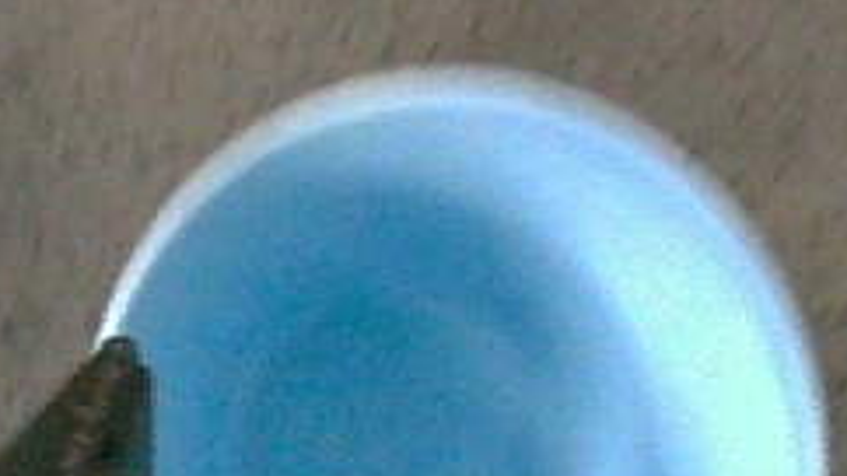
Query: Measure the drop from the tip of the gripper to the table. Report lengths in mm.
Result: Around 139 millimeters.
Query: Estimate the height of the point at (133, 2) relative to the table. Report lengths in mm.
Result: Around 0 millimeters.
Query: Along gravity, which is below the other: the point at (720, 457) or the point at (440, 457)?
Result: The point at (440, 457).
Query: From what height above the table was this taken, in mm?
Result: Around 237 millimeters.
